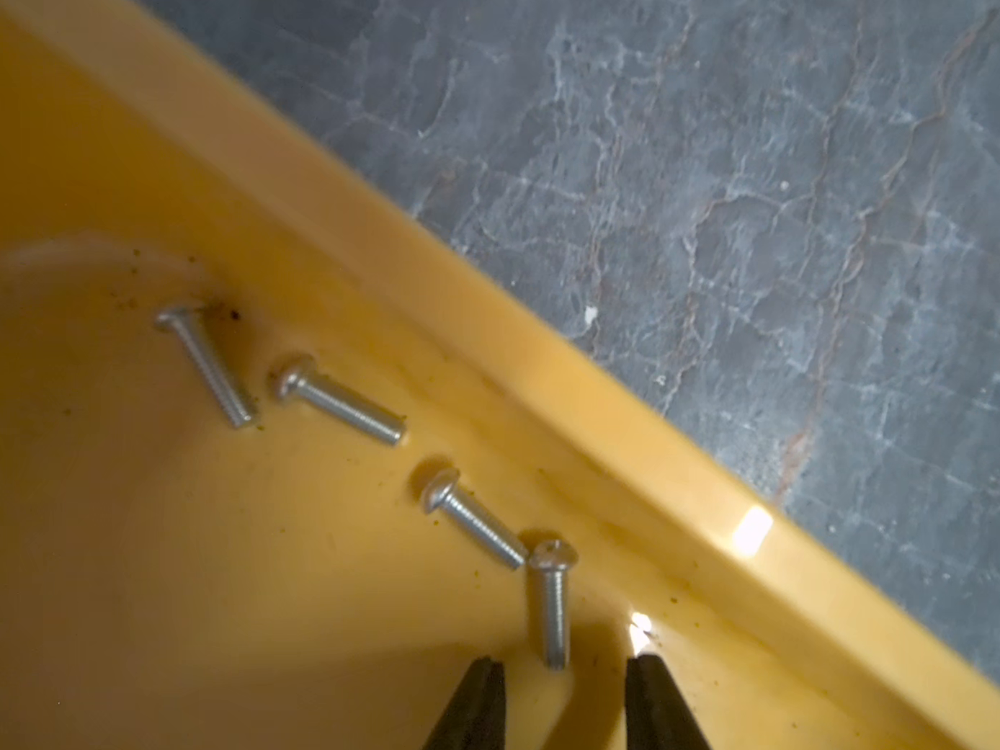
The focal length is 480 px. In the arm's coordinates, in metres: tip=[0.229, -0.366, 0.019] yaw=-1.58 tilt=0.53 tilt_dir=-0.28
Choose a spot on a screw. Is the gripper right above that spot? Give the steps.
Screw: pixel (442, 495)
Where the gripper would land: (550, 680)
Error right in the picture ≈ -0.021 m
Error up in the picture ≈ 0.037 m
Picture right, in the arm's axes = (cos(yaw), sin(yaw)) = (cos(-1.58), sin(-1.58)) = (-0.009, -1.000)
Picture up, in the arm's axes = (-sin(yaw), cos(yaw)) = (1.000, -0.009)
Move = error right * picture right + error up * picture up = -0.021 * (-0.009, -1.000) + 0.037 * (1.000, -0.009) = (0.037, 0.021) m
Target = tip + move = (0.229, -0.366) + (0.037, 0.021) = (0.266, -0.345) m
Distance to move = sqrt(0.037^2 + 0.021^2) = 0.043 m
Lined up (within 0.02 m)? 0.043 >= 0.02, so no
